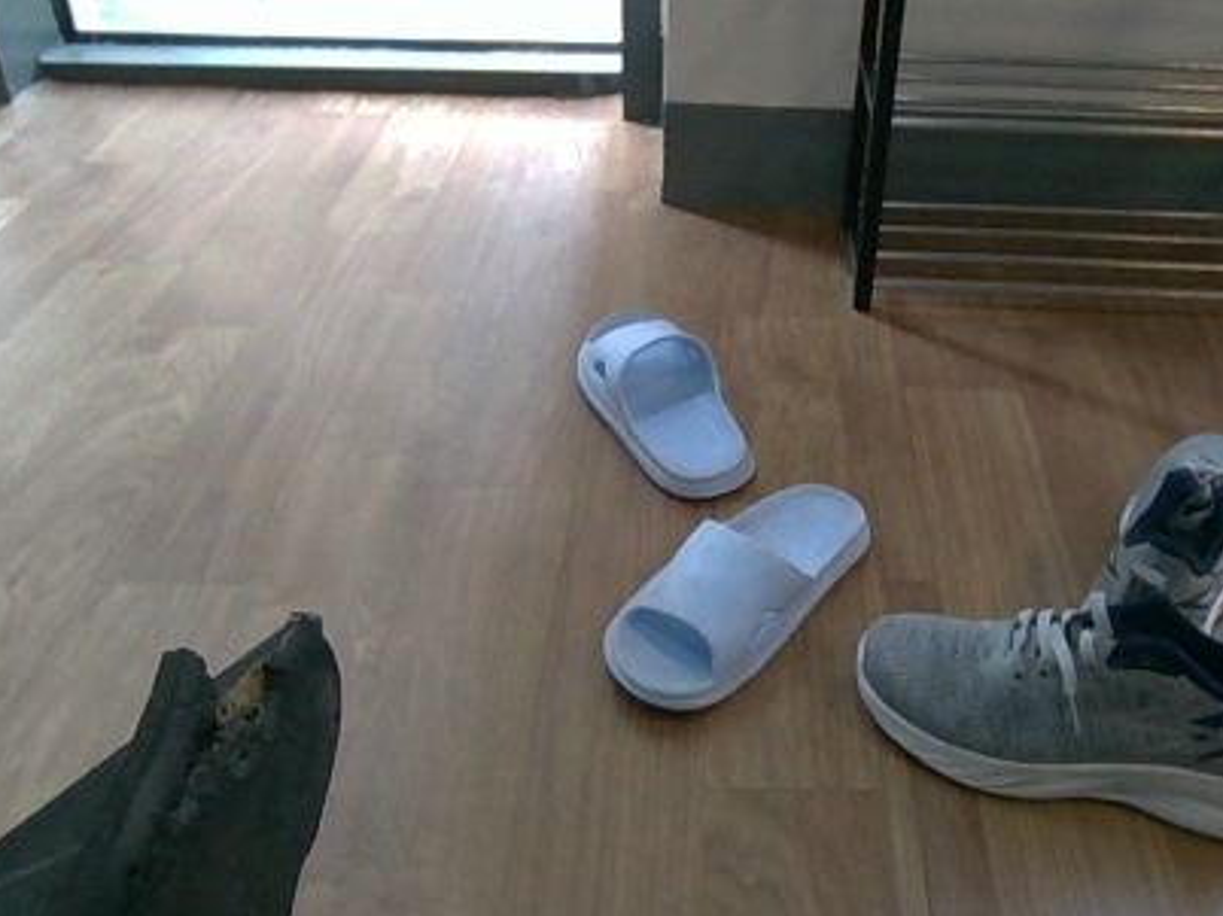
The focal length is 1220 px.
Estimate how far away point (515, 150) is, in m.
1.619
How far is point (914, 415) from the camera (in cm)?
105.8
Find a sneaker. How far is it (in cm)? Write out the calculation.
Location: (1114, 704)
Endpoints: (1073, 797), (1112, 606)
Span in pixels = √((1112 − 1073)² + (797 − 606)²) = 195 px
Physical span ≈ 11.3 cm
Depth = focal length × physical span ÷ span in pixels = 1220 × 11.3 ÷ 195 = 70.7 cm
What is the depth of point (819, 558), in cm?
85.1
